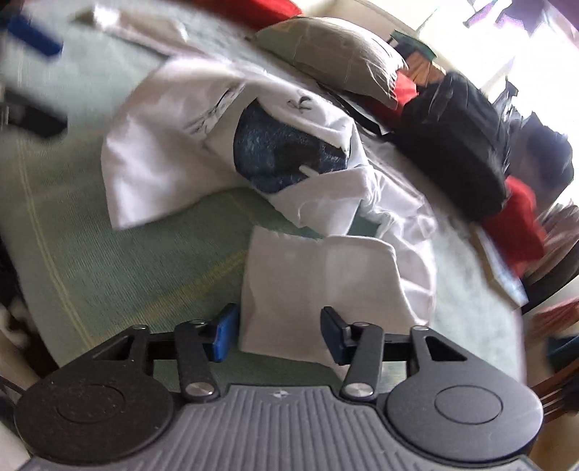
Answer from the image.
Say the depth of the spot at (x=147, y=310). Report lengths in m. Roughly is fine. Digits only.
0.13

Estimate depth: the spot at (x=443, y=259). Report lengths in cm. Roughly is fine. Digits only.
36

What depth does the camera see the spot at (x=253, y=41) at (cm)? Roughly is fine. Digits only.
58

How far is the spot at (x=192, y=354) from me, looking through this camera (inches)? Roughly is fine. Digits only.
3

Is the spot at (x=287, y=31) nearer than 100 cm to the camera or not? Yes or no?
Yes.

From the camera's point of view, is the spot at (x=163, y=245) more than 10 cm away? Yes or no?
Yes.

